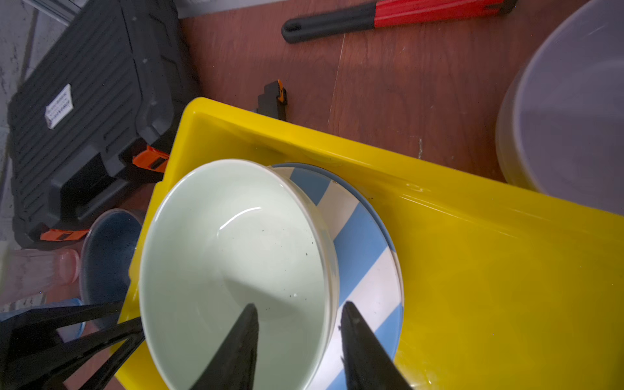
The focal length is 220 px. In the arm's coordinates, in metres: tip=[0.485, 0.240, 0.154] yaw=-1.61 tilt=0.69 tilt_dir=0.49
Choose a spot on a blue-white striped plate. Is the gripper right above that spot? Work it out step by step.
Blue-white striped plate: at (369, 271)
Spot straight below the gripper: (341, 267)
Error right in the picture ≈ 0.023 m
Error up in the picture ≈ -0.001 m
Picture right, in the arm's axes = (cos(yaw), sin(yaw)) = (cos(-1.61), sin(-1.61)) = (-0.039, -0.999)
Picture up, in the arm's axes = (-sin(yaw), cos(yaw)) = (0.999, -0.039)
Move = error right × picture right + error up × picture up = 0.023 × (-0.039, -0.999) + (-0.001) × (0.999, -0.039) = (-0.002, -0.023) m
Target = tip + move = (0.485, 0.240) + (-0.002, -0.023) = (0.483, 0.217) m
Distance to move = √((-0.002)² + (-0.023)²) = 0.023 m
Lined up (within 0.02 m)? 0.023 ≥ 0.02, so no
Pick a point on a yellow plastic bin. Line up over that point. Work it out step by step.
Yellow plastic bin: at (512, 262)
Spot straight below the gripper: (341, 267)
Error right in the picture ≈ 0.129 m
Error up in the picture ≈ 0.006 m
Picture right, in the arm's axes = (cos(yaw), sin(yaw)) = (cos(-1.61), sin(-1.61)) = (-0.039, -0.999)
Picture up, in the arm's axes = (-sin(yaw), cos(yaw)) = (0.999, -0.039)
Move = error right × picture right + error up × picture up = 0.129 × (-0.039, -0.999) + 0.006 × (0.999, -0.039) = (0.001, -0.129) m
Target = tip + move = (0.485, 0.240) + (0.001, -0.129) = (0.486, 0.111) m
Distance to move = √(0.001² + (-0.129)²) = 0.129 m
Lined up already (within 0.02 m)? 0.129 ≥ 0.02, so no
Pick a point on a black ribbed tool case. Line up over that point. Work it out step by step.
Black ribbed tool case: at (100, 102)
Spot straight below the gripper: (341, 267)
Error right in the picture ≈ -0.304 m
Error up in the picture ≈ 0.179 m
Picture right, in the arm's axes = (cos(yaw), sin(yaw)) = (cos(-1.61), sin(-1.61)) = (-0.039, -0.999)
Picture up, in the arm's axes = (-sin(yaw), cos(yaw)) = (0.999, -0.039)
Move = error right × picture right + error up × picture up = -0.304 × (-0.039, -0.999) + 0.179 × (0.999, -0.039) = (0.191, 0.297) m
Target = tip + move = (0.485, 0.240) + (0.191, 0.297) = (0.676, 0.537) m
Distance to move = √(0.191² + 0.297²) = 0.353 m
Lined up already (within 0.02 m)? 0.353 ≥ 0.02, so no
